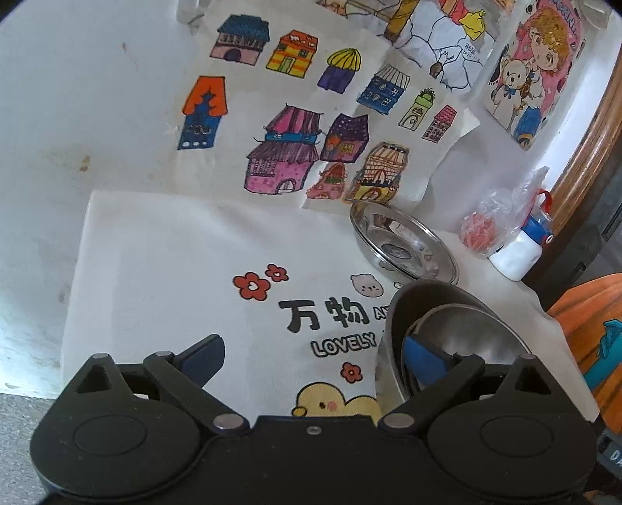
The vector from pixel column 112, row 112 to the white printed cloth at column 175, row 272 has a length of 17.0 cm.
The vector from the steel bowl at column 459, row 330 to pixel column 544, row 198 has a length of 50.4 cm.
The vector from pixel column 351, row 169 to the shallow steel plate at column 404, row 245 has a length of 12.8 cm.
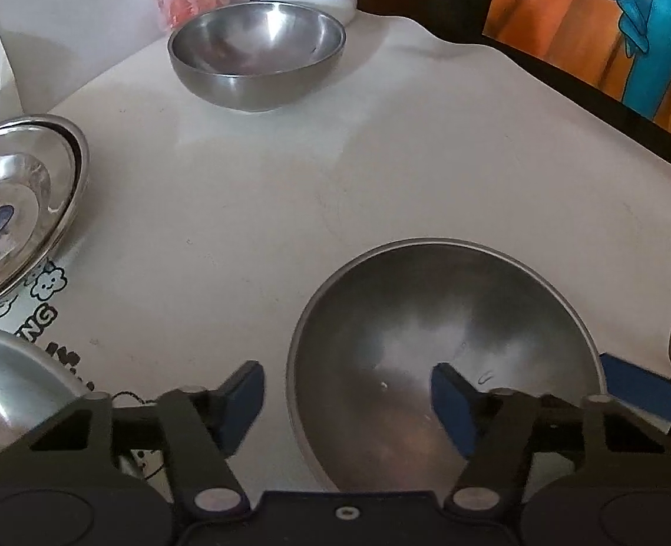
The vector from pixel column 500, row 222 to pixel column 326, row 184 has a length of 11.2 cm.
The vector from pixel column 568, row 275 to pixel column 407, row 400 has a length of 14.4 cm.
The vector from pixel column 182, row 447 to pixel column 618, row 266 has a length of 28.5 cm.
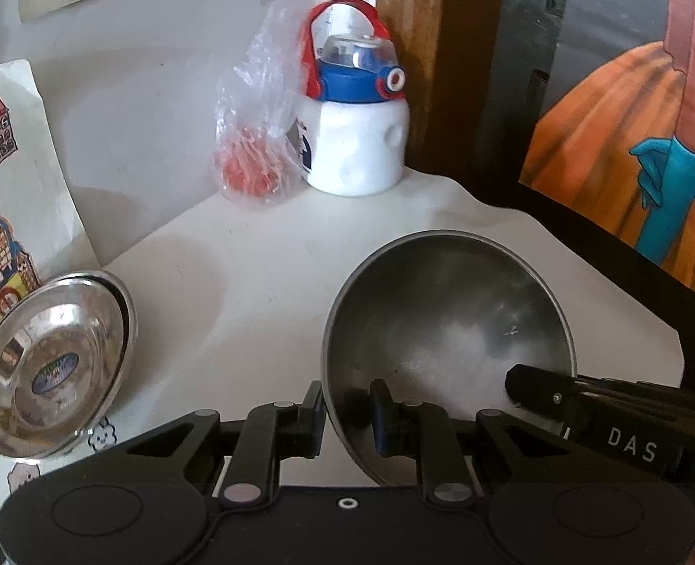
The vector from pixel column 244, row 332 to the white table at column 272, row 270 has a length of 6.4 cm.
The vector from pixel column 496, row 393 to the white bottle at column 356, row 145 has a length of 24.3 cm.
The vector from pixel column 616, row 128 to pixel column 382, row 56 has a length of 40.4 cm.
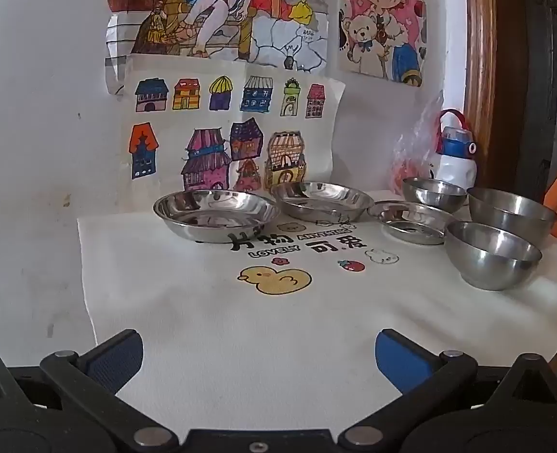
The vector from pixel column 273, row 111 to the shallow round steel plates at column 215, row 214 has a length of 21.7 cm.
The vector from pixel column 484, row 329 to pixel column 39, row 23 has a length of 64.2 cm.
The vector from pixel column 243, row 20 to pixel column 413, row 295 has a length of 46.7 cm.
